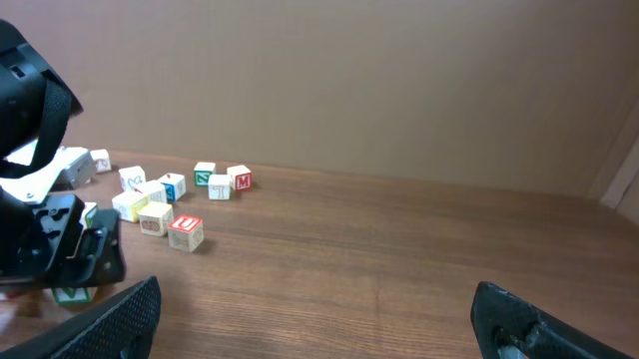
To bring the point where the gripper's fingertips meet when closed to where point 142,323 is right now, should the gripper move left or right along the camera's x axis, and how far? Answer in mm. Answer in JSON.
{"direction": "left", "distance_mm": 46}

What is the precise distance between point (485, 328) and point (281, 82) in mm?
538

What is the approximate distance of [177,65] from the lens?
565 millimetres

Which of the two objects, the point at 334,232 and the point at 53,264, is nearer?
the point at 53,264

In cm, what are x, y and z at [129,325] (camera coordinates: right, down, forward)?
(-4.6, 3.6, 8.0)

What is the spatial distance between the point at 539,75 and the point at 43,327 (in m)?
0.737

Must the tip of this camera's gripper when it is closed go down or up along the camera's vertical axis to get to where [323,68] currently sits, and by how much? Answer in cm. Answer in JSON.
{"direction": "up", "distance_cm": 22.5}

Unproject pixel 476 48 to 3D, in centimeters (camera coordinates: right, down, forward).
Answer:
(26.4, -21.5, 53.0)

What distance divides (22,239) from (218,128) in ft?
1.346

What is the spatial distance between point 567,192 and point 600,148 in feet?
0.327

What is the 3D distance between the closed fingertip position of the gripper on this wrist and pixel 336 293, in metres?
0.271

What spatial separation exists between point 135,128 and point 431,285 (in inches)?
23.12

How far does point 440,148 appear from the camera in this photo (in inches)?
24.03

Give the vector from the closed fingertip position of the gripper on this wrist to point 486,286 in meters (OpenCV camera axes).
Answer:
(0.047, -0.005, -0.007)

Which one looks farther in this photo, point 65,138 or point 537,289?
point 65,138

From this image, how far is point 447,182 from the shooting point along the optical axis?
0.642 meters

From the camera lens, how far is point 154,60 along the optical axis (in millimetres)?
564

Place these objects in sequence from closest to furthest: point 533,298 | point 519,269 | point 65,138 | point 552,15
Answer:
point 533,298 < point 519,269 < point 552,15 < point 65,138

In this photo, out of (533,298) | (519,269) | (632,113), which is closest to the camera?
(533,298)

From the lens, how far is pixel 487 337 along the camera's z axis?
0.284 feet

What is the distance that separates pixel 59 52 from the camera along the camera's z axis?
0.564 m

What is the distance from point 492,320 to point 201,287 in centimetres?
31.5

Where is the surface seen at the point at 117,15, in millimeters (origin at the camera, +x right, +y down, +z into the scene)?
(-331, -272, 533)

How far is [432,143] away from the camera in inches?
23.90

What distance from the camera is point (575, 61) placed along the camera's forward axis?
53.0 cm

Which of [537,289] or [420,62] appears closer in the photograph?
[537,289]

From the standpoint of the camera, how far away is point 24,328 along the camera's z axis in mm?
279
